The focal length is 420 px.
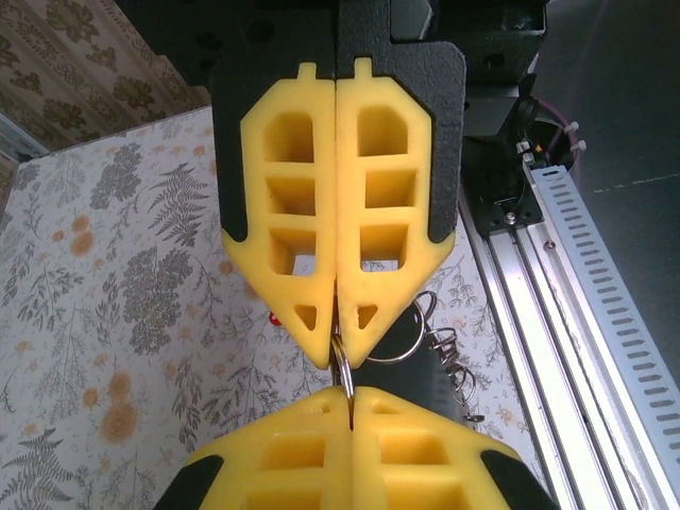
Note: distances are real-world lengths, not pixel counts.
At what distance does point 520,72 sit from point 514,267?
1.182 feet

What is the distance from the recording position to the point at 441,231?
86 mm

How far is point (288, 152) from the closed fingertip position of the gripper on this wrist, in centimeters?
6.0

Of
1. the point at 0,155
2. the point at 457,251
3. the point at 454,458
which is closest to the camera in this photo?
the point at 454,458

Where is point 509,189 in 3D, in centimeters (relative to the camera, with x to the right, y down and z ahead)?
(19.1, -7.6, 47.5)

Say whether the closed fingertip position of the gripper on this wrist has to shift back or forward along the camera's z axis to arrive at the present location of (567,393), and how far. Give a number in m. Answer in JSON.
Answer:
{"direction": "forward", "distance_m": 0.287}

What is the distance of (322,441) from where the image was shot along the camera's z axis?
0.07 metres

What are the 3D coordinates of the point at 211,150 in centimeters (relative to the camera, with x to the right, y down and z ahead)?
(-20.3, -16.2, 63.7)

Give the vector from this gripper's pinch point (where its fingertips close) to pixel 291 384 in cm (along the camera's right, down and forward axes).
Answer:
(-5.8, 10.3, 35.0)

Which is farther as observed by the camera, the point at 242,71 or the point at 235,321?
the point at 235,321

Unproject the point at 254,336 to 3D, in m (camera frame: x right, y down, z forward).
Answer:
(-0.103, 0.093, 0.479)

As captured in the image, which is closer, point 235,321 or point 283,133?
point 283,133

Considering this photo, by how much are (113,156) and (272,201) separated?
0.72 metres

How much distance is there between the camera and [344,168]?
85 millimetres

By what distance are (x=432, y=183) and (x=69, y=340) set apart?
0.60 metres

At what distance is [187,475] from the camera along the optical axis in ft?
0.20

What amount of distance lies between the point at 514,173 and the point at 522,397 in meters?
0.25

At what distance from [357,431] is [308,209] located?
52 millimetres

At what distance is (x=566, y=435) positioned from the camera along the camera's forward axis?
365 mm

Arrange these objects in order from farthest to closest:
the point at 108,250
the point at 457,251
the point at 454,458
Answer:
the point at 108,250 → the point at 457,251 → the point at 454,458

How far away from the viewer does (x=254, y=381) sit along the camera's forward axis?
0.45 meters

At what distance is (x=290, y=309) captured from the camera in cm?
9.1

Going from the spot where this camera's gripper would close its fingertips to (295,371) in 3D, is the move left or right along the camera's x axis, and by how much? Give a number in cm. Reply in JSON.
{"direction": "left", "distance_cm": 5.4}

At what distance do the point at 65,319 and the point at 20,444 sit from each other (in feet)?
0.51

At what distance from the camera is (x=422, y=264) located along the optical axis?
8.8 centimetres

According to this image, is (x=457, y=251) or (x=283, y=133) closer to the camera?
(x=283, y=133)

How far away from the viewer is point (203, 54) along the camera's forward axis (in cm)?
10.5
